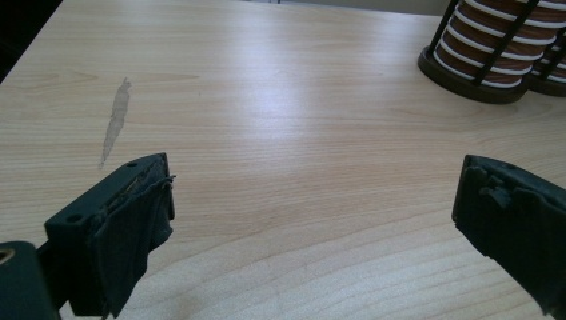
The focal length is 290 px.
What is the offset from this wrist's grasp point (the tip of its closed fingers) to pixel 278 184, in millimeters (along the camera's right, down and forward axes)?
(-13, 8, 52)

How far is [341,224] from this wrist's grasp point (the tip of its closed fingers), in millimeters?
52

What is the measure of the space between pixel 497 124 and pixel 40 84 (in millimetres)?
357

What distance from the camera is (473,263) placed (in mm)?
145

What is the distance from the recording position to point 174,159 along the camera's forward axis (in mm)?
167

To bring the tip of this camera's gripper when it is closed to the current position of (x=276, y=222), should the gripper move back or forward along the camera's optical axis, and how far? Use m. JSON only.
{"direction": "forward", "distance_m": 0.034}

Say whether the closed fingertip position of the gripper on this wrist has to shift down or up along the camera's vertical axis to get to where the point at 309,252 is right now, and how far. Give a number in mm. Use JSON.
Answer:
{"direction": "down", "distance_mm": 38}

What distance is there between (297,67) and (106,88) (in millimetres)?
158

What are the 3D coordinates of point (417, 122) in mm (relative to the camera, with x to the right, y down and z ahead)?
(109, -30, 232)

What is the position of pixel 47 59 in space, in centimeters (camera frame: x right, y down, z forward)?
(-18.1, -7.7, 22.1)

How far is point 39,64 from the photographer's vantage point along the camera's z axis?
8.43 inches

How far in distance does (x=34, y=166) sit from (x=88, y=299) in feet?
0.422

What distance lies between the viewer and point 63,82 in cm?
20.4

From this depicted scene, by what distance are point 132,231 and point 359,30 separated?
1.227 feet

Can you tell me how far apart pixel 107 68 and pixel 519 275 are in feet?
0.873

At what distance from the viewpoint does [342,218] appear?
0.506ft

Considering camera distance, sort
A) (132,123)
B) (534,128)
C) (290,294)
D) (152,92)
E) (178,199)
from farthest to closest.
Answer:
(534,128) > (152,92) > (132,123) > (178,199) > (290,294)

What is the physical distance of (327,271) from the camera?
132mm

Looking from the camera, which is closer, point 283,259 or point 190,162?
point 283,259

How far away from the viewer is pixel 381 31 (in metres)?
0.376

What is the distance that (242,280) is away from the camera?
0.123m

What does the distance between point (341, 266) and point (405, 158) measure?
3.90 inches

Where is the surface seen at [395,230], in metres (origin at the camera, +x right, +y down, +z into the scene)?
(0.061, 0.038, 0.154)

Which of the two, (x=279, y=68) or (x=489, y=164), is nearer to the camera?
(x=489, y=164)

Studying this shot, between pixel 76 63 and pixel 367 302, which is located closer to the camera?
pixel 367 302

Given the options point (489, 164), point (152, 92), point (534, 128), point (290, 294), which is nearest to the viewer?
point (489, 164)

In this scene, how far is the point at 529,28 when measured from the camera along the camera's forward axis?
0.232 m
